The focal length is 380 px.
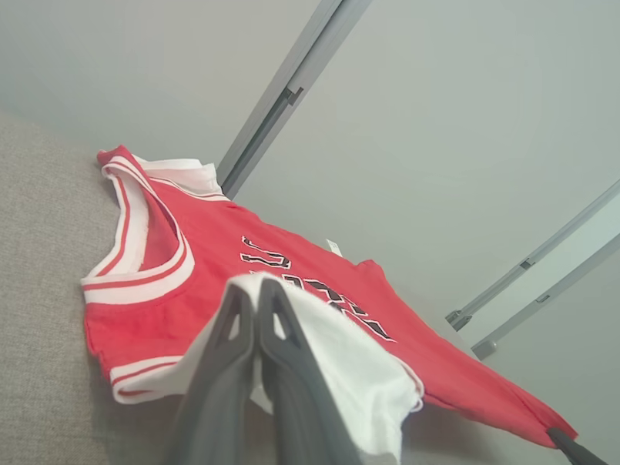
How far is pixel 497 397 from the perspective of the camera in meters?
0.37

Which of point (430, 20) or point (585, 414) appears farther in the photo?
point (585, 414)

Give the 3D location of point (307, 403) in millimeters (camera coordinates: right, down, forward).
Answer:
(0, 32, 68)

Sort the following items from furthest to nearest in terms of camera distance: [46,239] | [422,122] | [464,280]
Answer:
[464,280], [422,122], [46,239]

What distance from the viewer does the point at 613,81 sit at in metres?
0.93

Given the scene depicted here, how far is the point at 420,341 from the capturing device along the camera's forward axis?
427mm

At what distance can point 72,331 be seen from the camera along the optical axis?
0.18 metres

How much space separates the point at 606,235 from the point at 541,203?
0.22m

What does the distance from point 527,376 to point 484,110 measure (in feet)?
2.52

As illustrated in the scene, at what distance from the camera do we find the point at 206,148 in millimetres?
689

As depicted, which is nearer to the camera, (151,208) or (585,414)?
(151,208)

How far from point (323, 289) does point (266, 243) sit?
78 millimetres

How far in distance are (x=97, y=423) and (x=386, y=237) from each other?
89.8 cm

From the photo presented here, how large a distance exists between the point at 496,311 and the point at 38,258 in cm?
135.6

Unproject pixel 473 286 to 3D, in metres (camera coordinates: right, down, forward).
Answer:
(0.521, 0.176, 1.269)

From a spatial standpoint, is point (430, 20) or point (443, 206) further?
point (443, 206)

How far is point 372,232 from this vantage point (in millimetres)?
972

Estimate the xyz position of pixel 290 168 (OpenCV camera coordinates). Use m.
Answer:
(-0.040, -0.130, 0.791)

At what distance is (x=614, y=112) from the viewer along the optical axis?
0.99 metres

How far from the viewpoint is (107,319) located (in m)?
0.19

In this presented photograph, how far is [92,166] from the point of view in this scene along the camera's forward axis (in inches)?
12.92

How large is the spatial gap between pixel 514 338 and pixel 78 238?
1.29 metres

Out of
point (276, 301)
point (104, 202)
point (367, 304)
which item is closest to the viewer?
point (276, 301)
